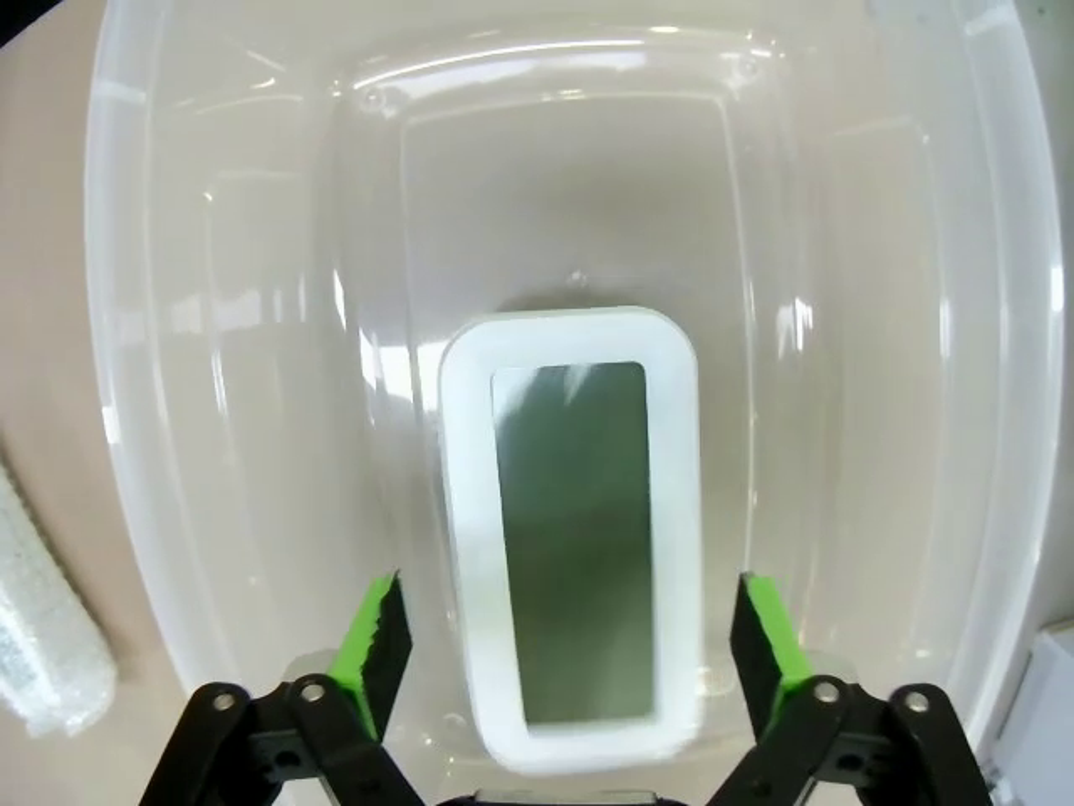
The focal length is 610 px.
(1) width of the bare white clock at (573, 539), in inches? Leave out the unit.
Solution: 3
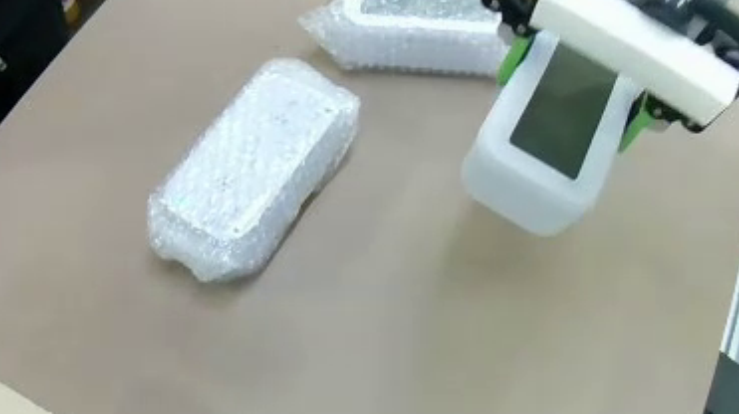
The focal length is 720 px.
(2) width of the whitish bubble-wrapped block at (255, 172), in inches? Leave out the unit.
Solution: 3
